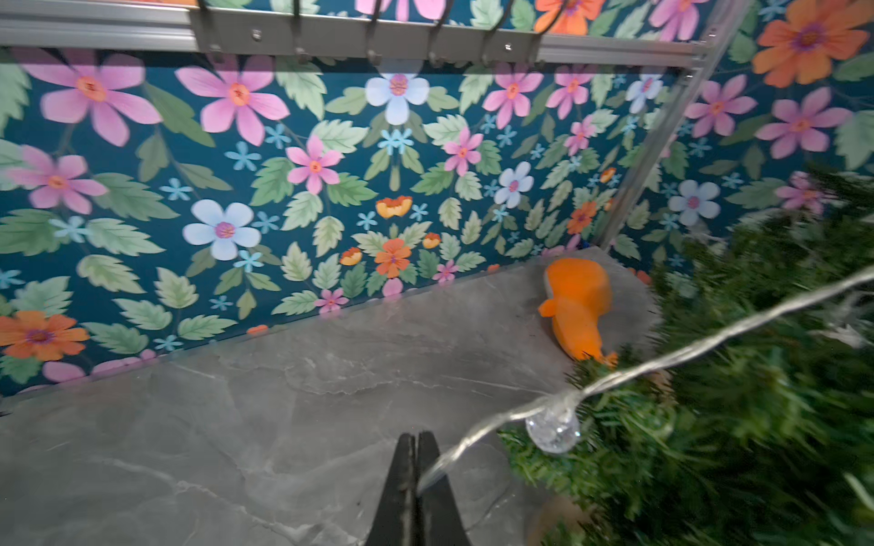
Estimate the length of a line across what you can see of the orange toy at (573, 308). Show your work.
Actual size ≈ 17.8 cm
Edges: (569, 355), (579, 259)
Size in pixels = √((579 - 569)² + (355 - 259)²) = 97 px
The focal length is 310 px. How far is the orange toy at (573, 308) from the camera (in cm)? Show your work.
Distance = focal length × actual size / size in pixels = 310 × 17.8 / 97 = 56.9 cm
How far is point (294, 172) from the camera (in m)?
0.415
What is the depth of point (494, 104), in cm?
47.3
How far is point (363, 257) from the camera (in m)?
0.543
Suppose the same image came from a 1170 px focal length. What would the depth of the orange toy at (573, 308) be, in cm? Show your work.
Distance = focal length × actual size / size in pixels = 1170 × 17.8 / 97 = 214.7 cm
